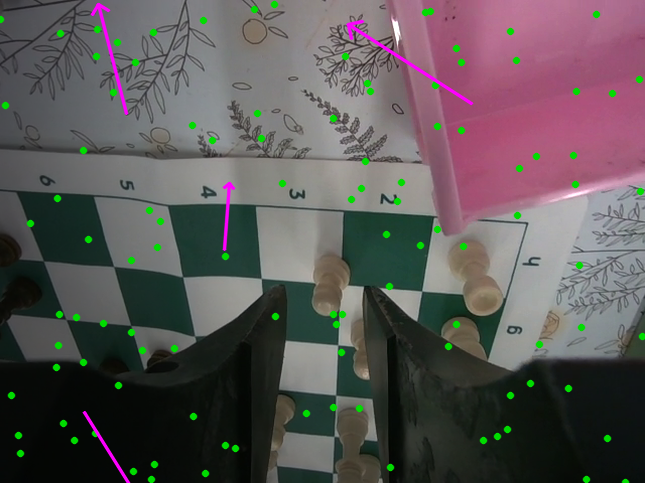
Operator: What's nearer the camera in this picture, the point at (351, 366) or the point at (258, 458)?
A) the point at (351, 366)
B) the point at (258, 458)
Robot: B
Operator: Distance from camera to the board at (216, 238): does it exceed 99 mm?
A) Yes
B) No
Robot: A
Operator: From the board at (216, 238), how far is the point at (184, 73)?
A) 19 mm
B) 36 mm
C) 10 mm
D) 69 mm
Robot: D
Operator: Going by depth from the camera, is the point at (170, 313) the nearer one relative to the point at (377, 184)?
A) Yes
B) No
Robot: B
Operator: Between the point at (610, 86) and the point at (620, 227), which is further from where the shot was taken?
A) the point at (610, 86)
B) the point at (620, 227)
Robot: B
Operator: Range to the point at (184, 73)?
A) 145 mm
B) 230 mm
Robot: A
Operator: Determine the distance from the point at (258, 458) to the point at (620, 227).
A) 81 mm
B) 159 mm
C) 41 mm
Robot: B
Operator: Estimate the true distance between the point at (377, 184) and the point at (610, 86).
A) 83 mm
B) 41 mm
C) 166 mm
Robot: A
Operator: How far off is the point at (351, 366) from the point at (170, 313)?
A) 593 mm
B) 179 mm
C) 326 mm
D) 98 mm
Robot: D
